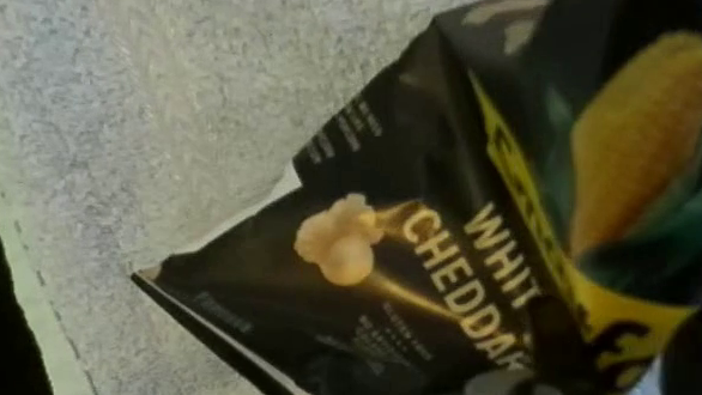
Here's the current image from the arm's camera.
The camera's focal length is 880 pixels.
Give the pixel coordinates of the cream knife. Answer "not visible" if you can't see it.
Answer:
not visible
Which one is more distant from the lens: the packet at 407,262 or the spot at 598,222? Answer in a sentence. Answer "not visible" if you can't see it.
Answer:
The packet at 407,262 is the more distant one.
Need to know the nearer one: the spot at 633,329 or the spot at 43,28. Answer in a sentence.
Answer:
The closer one is the spot at 633,329.
